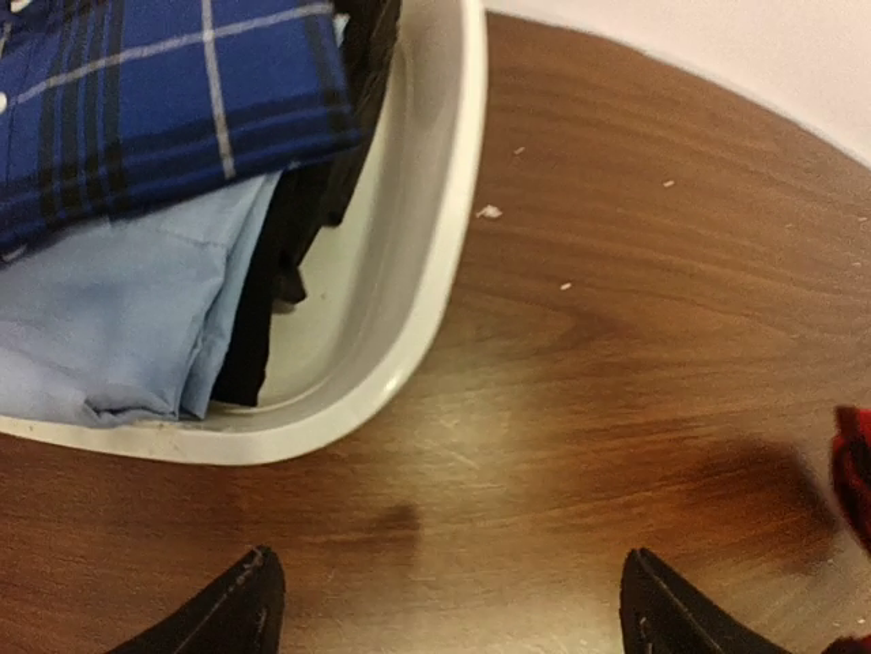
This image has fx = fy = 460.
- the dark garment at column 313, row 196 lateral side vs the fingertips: left
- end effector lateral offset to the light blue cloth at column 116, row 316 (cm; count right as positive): -11
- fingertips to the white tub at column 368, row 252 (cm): 15
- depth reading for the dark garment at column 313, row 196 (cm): 18
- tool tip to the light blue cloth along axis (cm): 5
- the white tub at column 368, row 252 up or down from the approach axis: up
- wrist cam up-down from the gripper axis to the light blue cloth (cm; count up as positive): +4
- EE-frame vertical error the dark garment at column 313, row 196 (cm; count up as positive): +7
